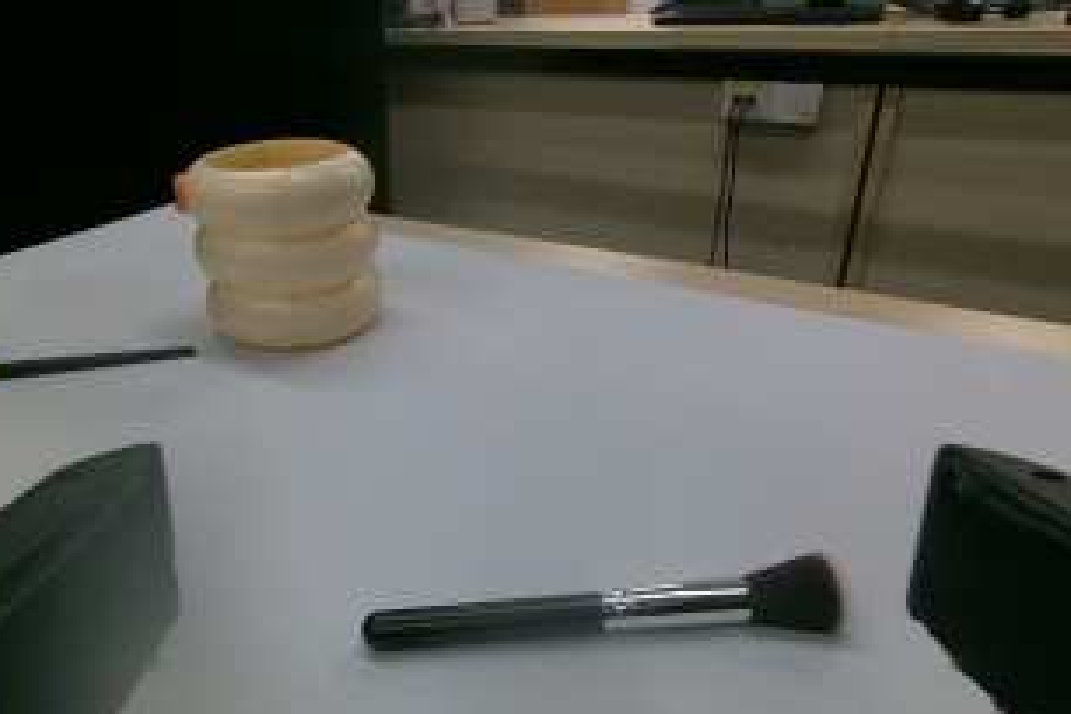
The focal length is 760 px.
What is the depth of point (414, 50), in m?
1.340
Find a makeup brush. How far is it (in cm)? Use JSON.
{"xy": [607, 614], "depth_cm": 23.5}
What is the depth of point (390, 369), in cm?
40.3
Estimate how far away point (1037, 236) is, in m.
1.286
